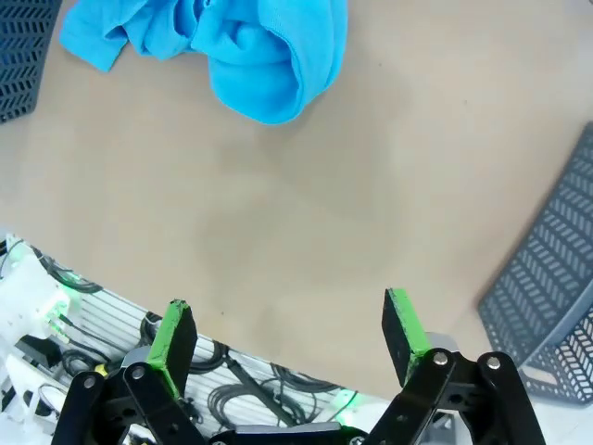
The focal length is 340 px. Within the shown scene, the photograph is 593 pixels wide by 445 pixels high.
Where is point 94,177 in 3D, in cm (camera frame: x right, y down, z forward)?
(-23.4, -6.1, 34.1)

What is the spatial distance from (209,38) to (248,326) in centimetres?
32.7

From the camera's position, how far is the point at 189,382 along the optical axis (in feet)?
2.273

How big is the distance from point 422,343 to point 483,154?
26.1 centimetres

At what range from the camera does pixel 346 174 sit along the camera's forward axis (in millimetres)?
317

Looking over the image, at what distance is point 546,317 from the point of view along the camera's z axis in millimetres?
245

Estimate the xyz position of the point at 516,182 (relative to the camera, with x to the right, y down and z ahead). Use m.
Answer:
(0.232, -0.050, 0.300)

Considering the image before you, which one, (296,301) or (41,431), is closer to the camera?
(296,301)

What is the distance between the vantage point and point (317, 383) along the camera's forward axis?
2.084 ft

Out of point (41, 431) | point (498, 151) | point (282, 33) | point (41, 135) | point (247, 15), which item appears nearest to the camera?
point (282, 33)

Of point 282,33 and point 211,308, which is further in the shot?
point 211,308

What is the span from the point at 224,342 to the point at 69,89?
37.2cm

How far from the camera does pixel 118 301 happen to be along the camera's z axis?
1.973ft

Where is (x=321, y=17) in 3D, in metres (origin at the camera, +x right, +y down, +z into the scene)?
(0.017, -0.144, 0.197)

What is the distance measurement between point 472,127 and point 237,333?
361mm

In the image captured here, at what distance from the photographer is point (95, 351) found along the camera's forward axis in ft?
2.176

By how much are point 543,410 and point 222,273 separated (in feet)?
5.587

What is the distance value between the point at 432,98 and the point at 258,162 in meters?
0.176

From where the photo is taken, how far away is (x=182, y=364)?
0.116 meters

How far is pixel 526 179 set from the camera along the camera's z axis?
0.297m

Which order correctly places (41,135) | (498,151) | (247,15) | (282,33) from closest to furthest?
(282,33) < (247,15) < (498,151) < (41,135)

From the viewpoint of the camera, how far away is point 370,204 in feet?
1.073

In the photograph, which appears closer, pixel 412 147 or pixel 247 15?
pixel 247 15
